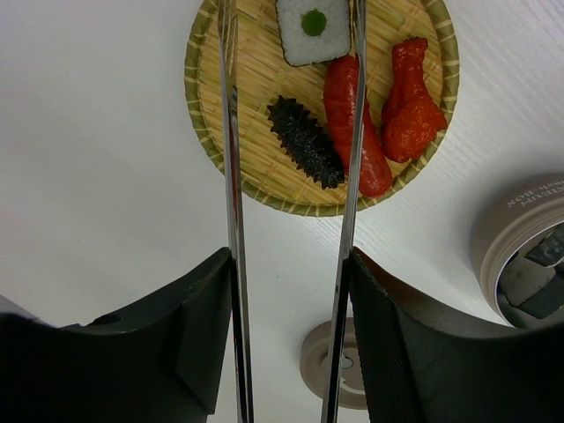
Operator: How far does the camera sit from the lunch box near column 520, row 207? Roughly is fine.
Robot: 233 mm
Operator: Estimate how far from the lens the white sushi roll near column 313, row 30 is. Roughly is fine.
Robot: 197 mm
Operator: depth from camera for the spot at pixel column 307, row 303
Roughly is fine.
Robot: 338 mm
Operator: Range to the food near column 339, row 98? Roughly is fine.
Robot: 213 mm
